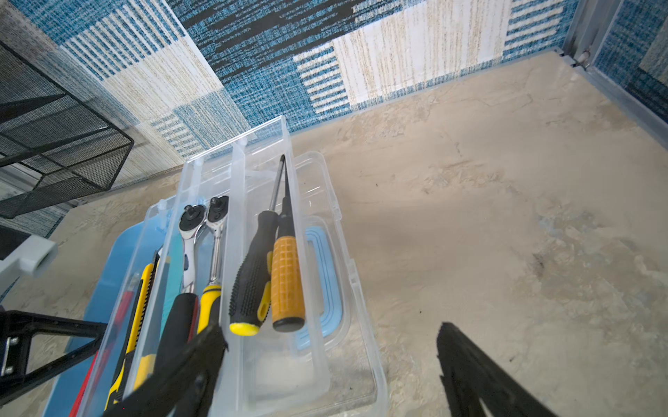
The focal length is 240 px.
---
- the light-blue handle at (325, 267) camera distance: 0.283 m.
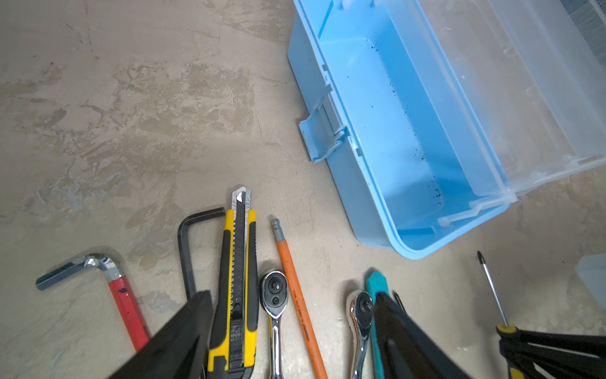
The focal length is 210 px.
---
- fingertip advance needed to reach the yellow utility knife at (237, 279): 0.074 m.
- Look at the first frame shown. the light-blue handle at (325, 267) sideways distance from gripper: Left: 0.004 m.
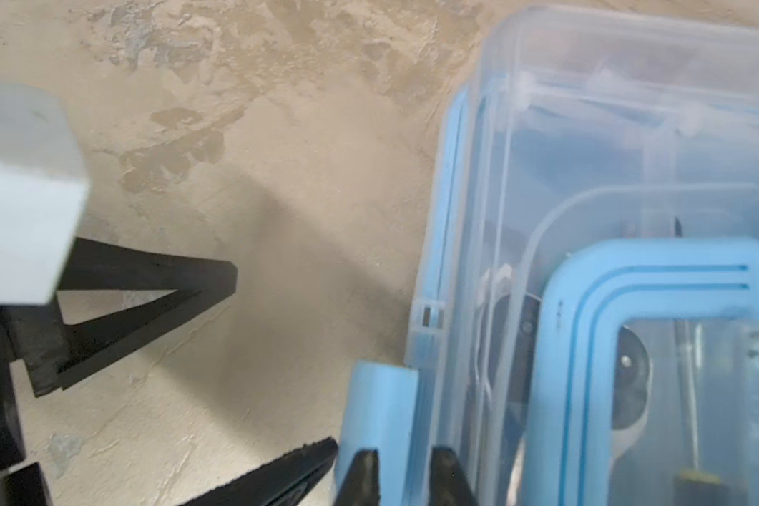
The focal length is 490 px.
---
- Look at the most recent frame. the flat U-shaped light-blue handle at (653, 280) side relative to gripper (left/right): Right.
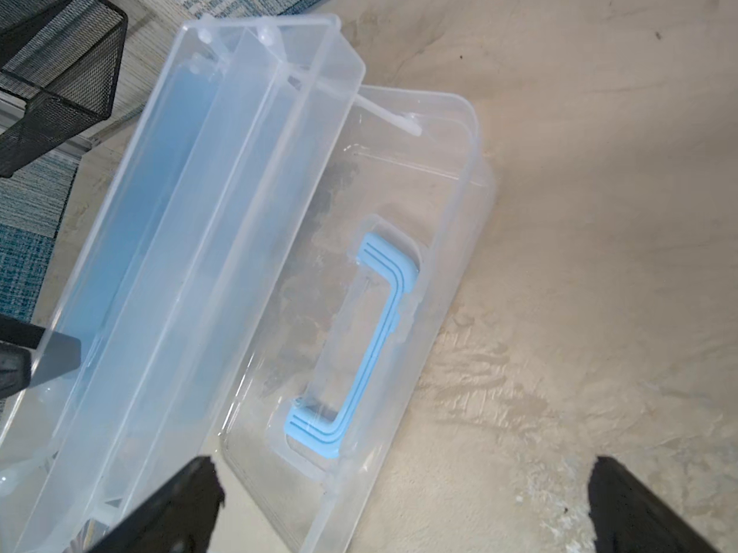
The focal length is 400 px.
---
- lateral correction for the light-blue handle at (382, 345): Left.
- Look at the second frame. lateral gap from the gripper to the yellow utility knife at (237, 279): Left: 0.046 m.
